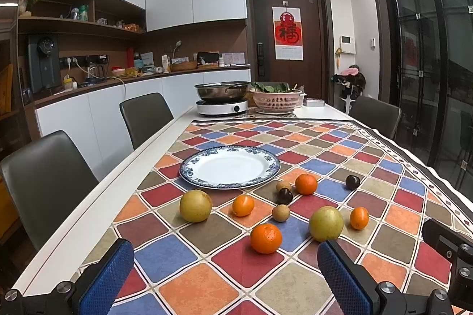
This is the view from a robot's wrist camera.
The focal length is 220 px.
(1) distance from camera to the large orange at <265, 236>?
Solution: 25.3 cm
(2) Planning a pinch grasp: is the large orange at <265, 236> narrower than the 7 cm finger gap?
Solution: yes
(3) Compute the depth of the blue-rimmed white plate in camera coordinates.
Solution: 49.1 cm
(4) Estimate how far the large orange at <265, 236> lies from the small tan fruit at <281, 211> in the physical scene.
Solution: 6.7 cm
